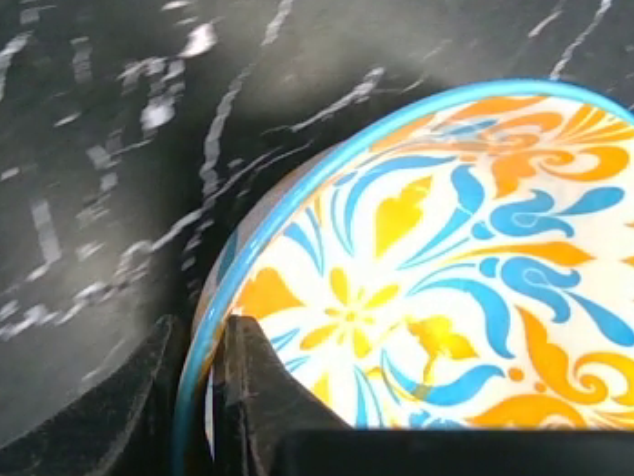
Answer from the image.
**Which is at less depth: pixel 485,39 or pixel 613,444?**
pixel 613,444

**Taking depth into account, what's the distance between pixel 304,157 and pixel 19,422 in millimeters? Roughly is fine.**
113

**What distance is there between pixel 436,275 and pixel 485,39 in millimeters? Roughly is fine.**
66

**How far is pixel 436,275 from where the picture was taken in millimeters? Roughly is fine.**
178

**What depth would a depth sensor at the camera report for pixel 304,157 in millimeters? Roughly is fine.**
195

